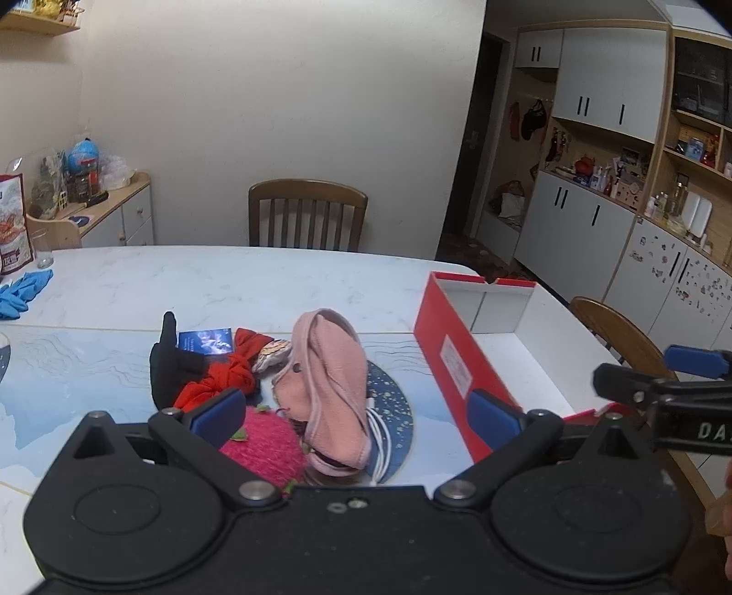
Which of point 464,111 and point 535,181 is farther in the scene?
point 535,181

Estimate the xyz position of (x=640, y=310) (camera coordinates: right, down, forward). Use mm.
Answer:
(1618, -13, 1495)

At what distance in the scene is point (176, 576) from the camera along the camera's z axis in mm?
35

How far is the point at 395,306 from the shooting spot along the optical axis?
0.599 m

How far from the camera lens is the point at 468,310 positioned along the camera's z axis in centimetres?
52.3

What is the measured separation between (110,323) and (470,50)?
1.570m

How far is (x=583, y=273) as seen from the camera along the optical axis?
76.65 inches

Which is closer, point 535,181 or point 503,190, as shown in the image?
point 535,181

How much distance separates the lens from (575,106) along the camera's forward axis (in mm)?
1778

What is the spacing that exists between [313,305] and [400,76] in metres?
1.109

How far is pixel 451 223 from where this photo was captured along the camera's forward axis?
3258 millimetres

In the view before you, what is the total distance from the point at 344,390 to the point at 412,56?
1.348m

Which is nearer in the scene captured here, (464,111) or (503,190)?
(464,111)

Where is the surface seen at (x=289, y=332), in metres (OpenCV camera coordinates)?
(-0.106, 0.029, 0.493)

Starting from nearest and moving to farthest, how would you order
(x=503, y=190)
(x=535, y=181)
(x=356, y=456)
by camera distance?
(x=356, y=456)
(x=535, y=181)
(x=503, y=190)

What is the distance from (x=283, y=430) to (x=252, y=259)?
0.479 metres

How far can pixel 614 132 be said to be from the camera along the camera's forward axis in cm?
154.5

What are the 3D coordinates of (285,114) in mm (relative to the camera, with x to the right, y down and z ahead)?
(-292, -754, 1121)

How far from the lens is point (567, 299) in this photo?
2.124 meters

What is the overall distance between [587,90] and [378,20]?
5.673 ft

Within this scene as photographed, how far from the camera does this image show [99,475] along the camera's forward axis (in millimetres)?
51

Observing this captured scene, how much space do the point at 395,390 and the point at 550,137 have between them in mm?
2697

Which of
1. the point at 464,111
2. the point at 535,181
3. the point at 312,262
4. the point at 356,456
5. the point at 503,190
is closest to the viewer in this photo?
the point at 356,456
